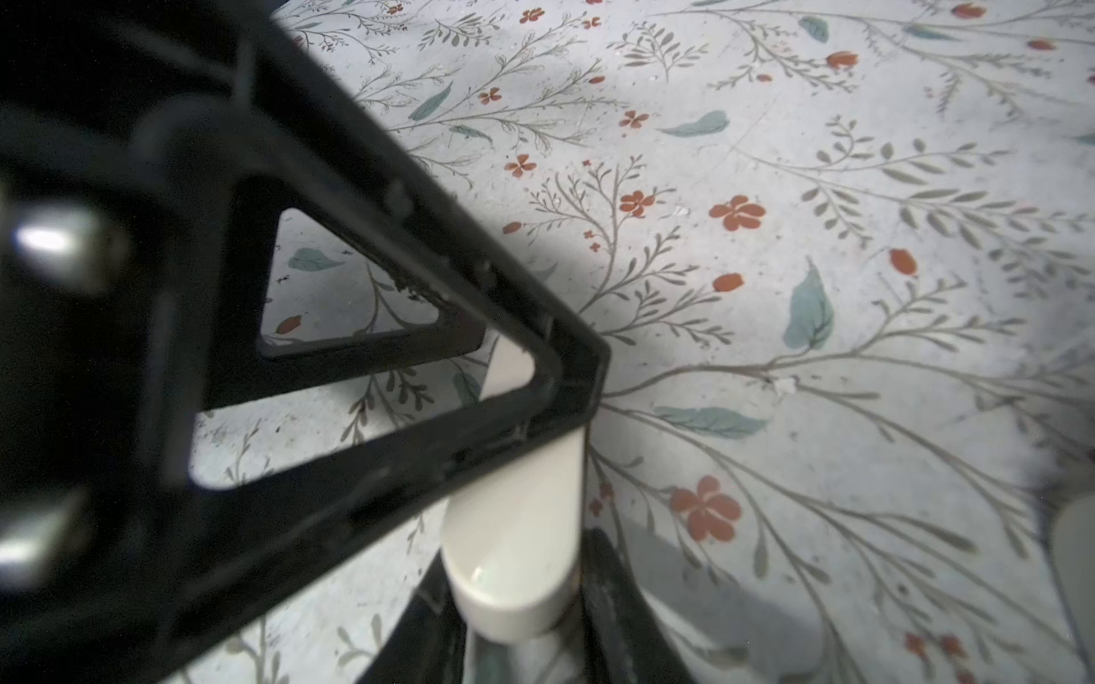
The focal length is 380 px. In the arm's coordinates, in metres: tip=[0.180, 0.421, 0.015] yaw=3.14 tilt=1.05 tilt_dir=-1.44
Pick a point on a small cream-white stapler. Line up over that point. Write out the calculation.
Small cream-white stapler: pixel (515, 562)
Spot straight below the gripper: (522, 551)
Error right in the picture: about 0.007 m
Error up in the picture: about -0.004 m
Picture right, in the arm's axes = (cos(yaw), sin(yaw)) = (cos(3.14), sin(3.14)) = (-1.000, 0.002)
Picture up, in the arm's axes = (-sin(yaw), cos(yaw)) = (-0.002, -1.000)
Move = error right * picture right + error up * picture up = 0.007 * (-1.000, 0.002) + (-0.004) * (-0.002, -1.000) = (-0.007, 0.004) m
New position = tip + move = (0.180, 0.421) + (-0.007, 0.004) = (0.173, 0.425) m
Length of the move = sqrt((-0.007)^2 + 0.004^2) = 0.008 m
Lined up to begin with (within 0.02 m)? 0.008 < 0.02, so yes
